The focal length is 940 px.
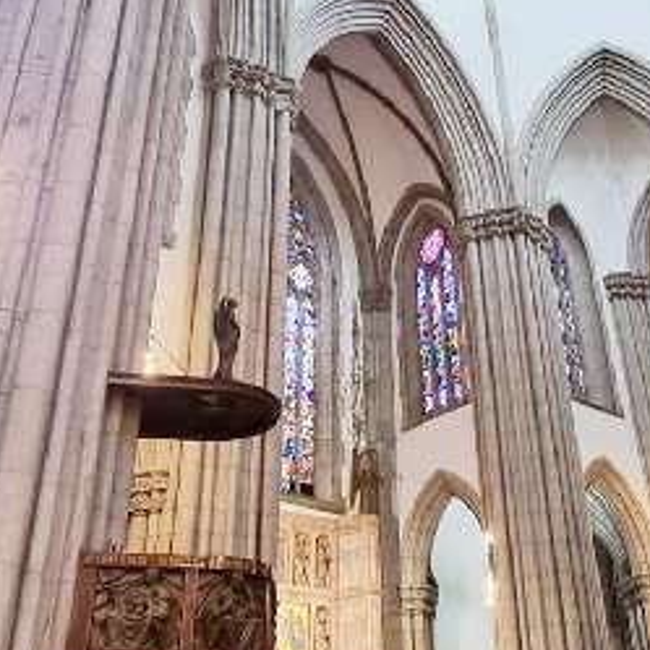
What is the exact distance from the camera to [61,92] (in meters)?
5.73

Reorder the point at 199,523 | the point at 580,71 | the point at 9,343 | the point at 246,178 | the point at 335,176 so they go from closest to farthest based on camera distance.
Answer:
the point at 9,343
the point at 199,523
the point at 246,178
the point at 580,71
the point at 335,176

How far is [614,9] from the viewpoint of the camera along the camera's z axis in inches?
638

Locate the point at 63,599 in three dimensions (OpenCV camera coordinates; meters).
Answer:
(-1.22, 1.29, 4.74)

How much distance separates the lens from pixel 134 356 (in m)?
5.75

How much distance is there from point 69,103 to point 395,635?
11809mm

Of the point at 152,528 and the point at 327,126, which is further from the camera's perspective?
the point at 327,126

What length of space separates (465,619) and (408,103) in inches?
369

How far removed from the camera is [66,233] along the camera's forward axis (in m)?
5.38

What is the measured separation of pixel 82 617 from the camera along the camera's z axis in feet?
15.3

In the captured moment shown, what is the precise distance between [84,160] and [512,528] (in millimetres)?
8258

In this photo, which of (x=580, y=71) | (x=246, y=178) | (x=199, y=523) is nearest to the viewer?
(x=199, y=523)

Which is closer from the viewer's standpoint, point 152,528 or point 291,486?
point 152,528

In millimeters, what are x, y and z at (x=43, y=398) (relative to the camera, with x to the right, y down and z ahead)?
(-1402, 352, 4962)

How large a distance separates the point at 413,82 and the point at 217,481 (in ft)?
29.4

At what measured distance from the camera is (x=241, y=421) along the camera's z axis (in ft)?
19.5

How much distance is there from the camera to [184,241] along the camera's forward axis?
9.51m

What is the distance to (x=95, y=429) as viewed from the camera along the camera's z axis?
5.14 m

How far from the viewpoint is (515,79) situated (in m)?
15.7

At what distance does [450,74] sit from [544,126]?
1873 millimetres

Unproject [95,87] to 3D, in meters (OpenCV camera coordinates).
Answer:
(-1.38, -1.46, 5.81)

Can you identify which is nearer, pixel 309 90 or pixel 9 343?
pixel 9 343

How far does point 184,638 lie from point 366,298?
1373 centimetres
